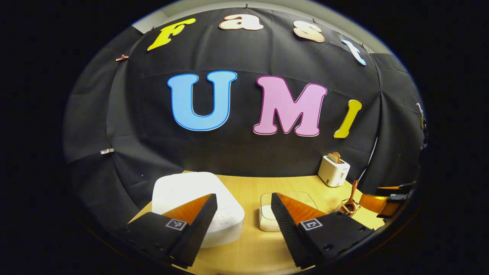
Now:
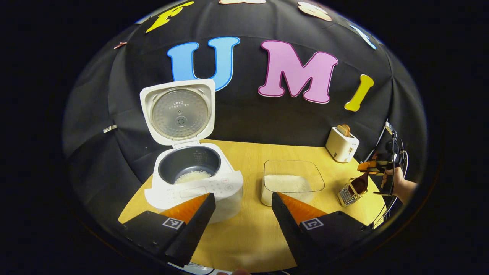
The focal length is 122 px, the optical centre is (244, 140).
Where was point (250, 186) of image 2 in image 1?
[248, 215]
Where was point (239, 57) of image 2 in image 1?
[236, 93]
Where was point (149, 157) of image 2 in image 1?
[145, 185]
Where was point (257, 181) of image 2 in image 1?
[254, 211]
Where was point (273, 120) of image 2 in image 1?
[267, 155]
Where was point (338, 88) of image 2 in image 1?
[327, 119]
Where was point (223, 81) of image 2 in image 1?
[220, 119]
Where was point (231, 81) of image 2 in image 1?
[228, 120]
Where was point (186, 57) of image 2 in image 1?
[186, 90]
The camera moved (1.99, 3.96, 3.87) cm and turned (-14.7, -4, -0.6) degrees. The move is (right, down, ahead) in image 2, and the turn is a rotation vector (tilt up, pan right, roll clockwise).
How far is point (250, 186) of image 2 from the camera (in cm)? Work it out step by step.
In image 1: (248, 215)
Lens distortion: too large to triangulate
Depth ≈ 43.7 cm
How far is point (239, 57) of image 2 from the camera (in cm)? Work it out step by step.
In image 1: (236, 93)
Lens distortion: too large to triangulate
Depth ≈ 38.4 cm
